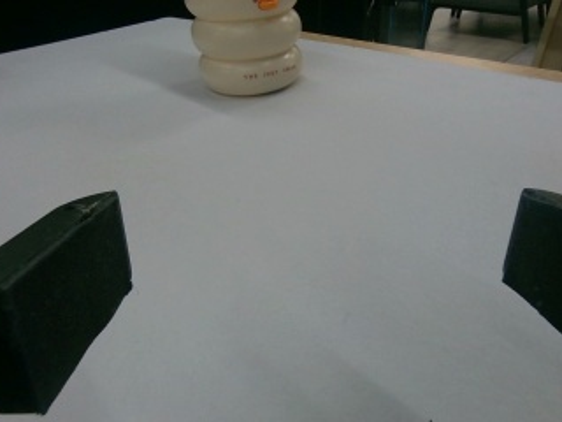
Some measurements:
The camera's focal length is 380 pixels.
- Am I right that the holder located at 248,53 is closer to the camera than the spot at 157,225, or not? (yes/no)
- No.
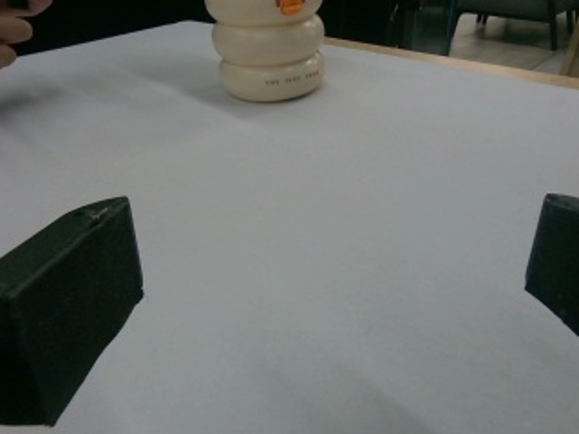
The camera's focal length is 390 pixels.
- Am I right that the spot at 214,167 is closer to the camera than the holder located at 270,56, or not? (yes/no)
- Yes.
